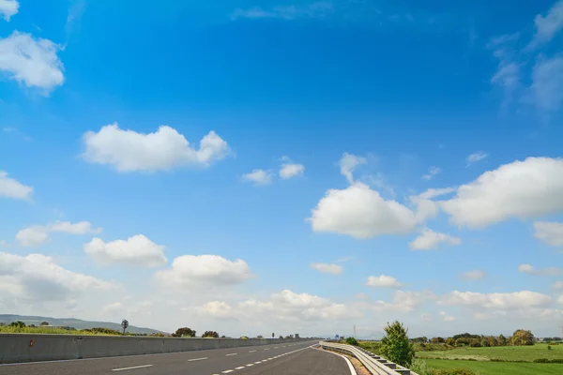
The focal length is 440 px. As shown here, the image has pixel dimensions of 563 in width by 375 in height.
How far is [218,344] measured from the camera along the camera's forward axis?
41344 millimetres

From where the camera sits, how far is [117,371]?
41.7 feet

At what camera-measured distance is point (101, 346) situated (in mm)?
19656

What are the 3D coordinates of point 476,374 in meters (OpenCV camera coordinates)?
(20.61, 19.82, 46.84)

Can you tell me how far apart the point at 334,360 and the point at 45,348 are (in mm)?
17895

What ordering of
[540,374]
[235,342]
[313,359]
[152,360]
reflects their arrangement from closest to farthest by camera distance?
[152,360] → [313,359] → [235,342] → [540,374]

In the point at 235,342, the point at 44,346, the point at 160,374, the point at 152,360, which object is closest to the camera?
the point at 160,374

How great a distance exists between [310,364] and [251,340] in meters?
36.8

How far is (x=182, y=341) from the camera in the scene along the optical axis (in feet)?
104

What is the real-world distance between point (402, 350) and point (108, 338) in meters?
41.0

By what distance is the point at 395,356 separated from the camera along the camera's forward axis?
2008 inches

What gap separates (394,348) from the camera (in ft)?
171

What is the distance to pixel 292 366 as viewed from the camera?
2038 centimetres

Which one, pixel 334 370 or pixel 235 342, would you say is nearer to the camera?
pixel 334 370

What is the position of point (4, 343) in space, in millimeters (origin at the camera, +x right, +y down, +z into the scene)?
(-8670, 4885, 13836)

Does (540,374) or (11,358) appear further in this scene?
(540,374)

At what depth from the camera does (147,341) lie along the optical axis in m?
25.0

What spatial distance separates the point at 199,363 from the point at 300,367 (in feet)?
14.6

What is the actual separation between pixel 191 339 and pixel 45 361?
1952 centimetres

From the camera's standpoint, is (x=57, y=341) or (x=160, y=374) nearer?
(x=160, y=374)

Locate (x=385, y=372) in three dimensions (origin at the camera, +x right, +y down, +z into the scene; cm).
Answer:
(287, 512, 1223)

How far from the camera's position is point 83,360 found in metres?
16.7

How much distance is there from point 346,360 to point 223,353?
8.01 meters
